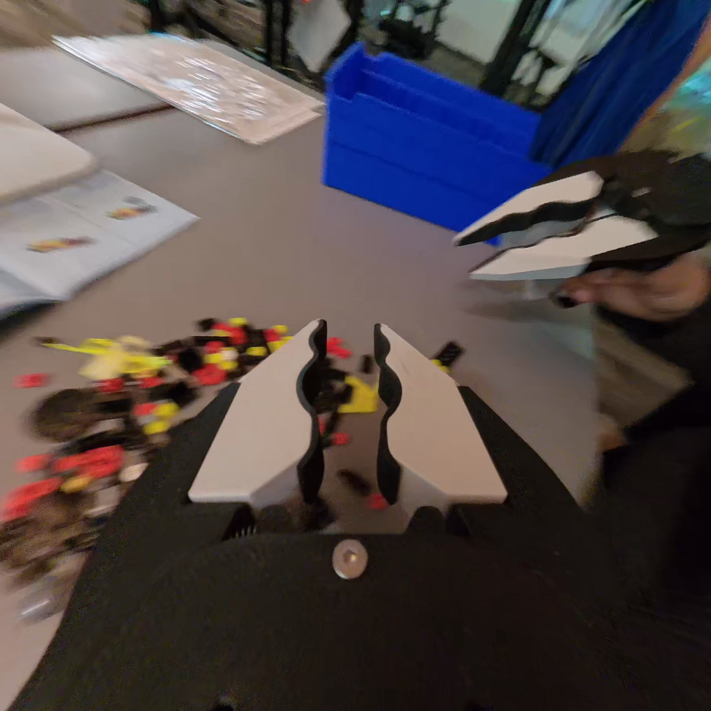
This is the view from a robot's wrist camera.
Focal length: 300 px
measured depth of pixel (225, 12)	2.901 meters
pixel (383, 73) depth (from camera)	0.426 meters
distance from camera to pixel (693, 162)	0.194 meters
